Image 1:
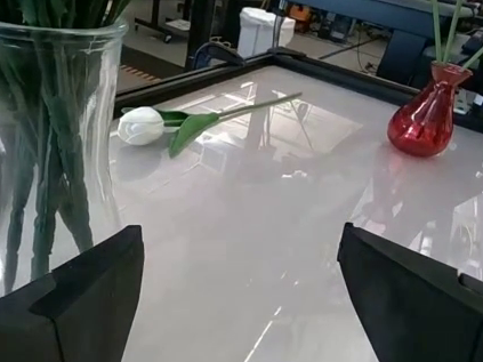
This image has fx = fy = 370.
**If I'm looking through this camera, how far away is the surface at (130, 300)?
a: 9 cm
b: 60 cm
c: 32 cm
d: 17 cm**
a: 9 cm

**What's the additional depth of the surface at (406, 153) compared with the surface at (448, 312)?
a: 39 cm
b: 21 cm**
a: 39 cm

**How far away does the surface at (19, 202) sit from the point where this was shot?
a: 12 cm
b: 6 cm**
a: 12 cm

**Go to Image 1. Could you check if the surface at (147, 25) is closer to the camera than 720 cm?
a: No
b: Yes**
b: Yes

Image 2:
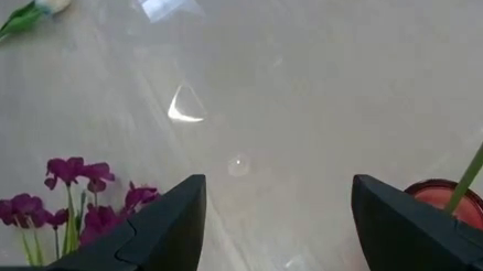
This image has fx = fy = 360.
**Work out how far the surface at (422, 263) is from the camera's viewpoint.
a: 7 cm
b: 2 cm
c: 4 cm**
a: 7 cm

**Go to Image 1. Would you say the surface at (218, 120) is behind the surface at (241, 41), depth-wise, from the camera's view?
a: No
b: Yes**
a: No

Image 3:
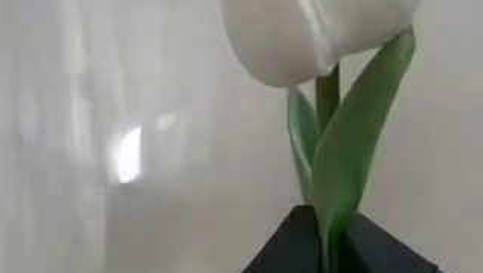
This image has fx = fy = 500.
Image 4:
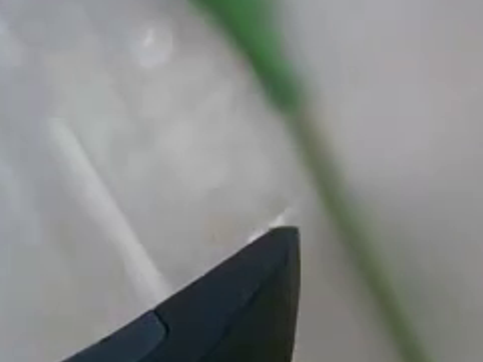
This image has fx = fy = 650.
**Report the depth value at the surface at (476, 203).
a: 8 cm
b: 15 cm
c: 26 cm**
b: 15 cm

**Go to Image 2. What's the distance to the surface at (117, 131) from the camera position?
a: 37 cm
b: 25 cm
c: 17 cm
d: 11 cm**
a: 37 cm

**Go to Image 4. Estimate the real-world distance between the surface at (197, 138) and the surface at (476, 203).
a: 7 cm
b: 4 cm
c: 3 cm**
a: 7 cm

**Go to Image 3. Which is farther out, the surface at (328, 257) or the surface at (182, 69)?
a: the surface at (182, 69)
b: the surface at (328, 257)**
a: the surface at (182, 69)

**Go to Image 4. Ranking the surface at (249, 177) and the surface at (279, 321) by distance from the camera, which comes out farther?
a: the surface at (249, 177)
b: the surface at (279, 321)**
a: the surface at (249, 177)

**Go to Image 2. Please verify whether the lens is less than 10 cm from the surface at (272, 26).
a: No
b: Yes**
a: No

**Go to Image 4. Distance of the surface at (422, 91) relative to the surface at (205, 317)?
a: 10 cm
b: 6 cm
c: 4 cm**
a: 10 cm

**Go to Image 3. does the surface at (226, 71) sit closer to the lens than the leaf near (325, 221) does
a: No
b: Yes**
a: No

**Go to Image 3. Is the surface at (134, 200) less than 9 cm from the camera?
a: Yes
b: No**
b: No

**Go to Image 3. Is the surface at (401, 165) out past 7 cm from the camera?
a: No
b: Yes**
b: Yes

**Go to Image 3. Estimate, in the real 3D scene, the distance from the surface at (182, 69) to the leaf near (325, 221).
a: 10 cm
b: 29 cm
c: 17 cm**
a: 10 cm

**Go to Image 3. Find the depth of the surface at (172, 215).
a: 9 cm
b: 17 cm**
b: 17 cm

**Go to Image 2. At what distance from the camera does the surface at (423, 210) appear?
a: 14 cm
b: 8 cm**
b: 8 cm

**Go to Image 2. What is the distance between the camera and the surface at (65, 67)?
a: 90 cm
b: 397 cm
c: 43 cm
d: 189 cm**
c: 43 cm

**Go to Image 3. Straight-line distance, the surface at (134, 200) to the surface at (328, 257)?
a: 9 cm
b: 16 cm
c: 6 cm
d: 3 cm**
a: 9 cm

